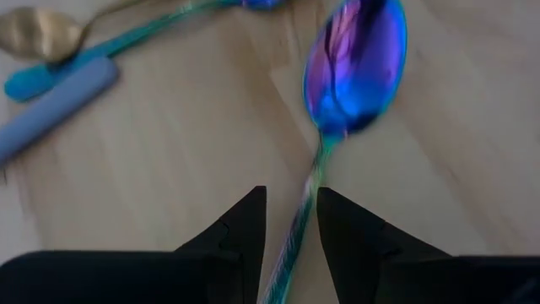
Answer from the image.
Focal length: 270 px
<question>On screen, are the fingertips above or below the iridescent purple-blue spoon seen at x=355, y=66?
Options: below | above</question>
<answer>below</answer>
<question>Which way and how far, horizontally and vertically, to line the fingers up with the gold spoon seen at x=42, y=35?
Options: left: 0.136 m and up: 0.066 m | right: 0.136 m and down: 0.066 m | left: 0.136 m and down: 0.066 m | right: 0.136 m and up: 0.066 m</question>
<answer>left: 0.136 m and up: 0.066 m</answer>
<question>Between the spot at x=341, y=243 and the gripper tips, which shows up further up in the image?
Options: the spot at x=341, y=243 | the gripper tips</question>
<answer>the gripper tips</answer>
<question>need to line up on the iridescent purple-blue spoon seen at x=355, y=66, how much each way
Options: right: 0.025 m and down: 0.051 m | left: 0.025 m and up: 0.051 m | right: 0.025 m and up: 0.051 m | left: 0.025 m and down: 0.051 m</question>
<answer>right: 0.025 m and up: 0.051 m</answer>
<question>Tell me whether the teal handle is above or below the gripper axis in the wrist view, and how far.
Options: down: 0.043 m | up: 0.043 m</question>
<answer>up: 0.043 m</answer>
